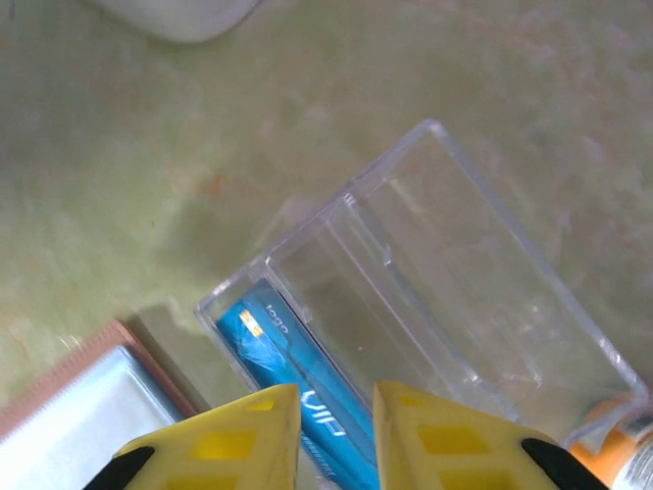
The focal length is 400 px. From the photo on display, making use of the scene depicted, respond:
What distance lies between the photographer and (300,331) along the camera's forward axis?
13.8 centimetres

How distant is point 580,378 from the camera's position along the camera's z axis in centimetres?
17.4

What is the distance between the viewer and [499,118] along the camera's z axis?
178 millimetres

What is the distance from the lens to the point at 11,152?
0.623 ft

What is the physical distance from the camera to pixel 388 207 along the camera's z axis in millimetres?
180

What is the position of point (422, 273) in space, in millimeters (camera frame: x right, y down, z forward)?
(42, 12, 178)

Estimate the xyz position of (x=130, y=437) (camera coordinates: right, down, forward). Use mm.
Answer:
(-87, 83, 171)

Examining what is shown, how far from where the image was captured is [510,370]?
17.5 centimetres

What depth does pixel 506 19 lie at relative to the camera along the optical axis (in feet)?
0.587

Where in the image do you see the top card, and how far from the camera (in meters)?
(297, 369), 0.145 meters

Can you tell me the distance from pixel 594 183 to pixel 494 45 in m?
0.077

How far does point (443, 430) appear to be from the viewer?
70 mm

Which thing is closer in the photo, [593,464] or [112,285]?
[593,464]

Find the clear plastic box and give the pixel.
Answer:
[439, 277]

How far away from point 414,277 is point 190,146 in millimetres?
120

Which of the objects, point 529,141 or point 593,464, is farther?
point 529,141

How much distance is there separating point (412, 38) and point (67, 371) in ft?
0.721

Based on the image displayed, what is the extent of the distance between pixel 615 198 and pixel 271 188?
6.06 inches
